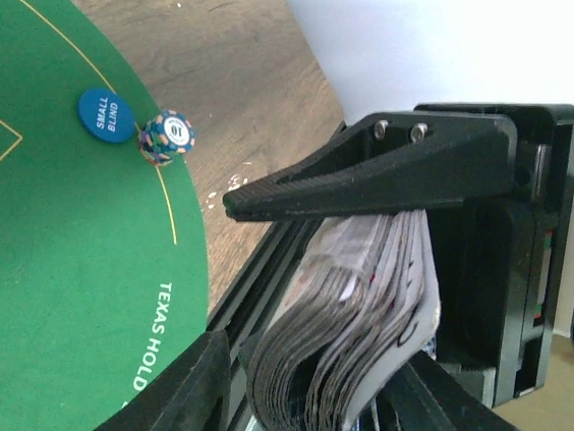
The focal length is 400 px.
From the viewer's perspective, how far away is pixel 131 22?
0.397m

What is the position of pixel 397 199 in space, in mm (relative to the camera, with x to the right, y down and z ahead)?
(30, -4, 106)

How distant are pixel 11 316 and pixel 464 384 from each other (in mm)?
261

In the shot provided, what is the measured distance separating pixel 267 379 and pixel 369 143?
3.76 inches

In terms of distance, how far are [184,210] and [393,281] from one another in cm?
32.5

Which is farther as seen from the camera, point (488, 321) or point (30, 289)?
point (30, 289)

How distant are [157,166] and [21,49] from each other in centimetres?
13.3

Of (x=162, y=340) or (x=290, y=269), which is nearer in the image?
(x=162, y=340)

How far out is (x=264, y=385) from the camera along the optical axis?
3.09 inches

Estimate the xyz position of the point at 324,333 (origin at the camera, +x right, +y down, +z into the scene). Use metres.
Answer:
(0.007, 0.022, 0.075)

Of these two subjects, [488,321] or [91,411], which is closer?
[488,321]

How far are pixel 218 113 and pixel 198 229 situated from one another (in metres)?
0.152

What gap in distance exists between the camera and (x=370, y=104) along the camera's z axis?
0.776 metres

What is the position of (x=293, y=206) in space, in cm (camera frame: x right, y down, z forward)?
(0.2, -0.2, 10.8)

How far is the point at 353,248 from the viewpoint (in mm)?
93

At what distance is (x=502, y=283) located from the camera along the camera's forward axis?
0.119 m

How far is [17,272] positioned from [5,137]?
94mm

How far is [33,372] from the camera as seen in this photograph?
25.3 centimetres

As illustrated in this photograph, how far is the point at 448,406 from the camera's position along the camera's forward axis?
0.191 feet

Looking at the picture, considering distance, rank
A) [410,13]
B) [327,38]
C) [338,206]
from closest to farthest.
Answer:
[338,206] → [410,13] → [327,38]

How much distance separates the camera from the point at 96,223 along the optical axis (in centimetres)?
31.2

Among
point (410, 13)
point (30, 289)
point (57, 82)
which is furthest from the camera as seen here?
point (410, 13)

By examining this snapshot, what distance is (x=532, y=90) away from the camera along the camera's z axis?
0.650 m
